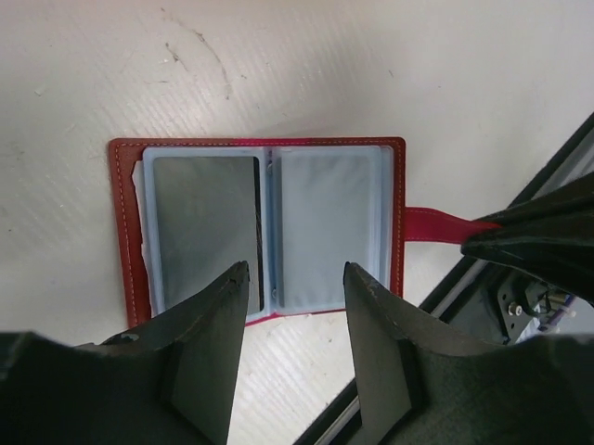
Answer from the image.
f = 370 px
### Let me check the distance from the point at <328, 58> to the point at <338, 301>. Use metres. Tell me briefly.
About 0.142 m, straight-line.

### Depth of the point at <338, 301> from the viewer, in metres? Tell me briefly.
Roughly 0.213 m.

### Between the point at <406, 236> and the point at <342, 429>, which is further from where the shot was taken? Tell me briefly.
It's the point at <342, 429>.

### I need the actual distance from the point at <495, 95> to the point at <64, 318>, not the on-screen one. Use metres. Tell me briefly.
Close to 0.344 m.

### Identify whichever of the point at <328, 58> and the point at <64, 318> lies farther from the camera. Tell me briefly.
Looks like the point at <328, 58>.

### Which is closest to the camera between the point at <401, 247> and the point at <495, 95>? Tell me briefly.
The point at <401, 247> is in front.

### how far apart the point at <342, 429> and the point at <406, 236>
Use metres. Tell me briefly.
Around 0.155 m.

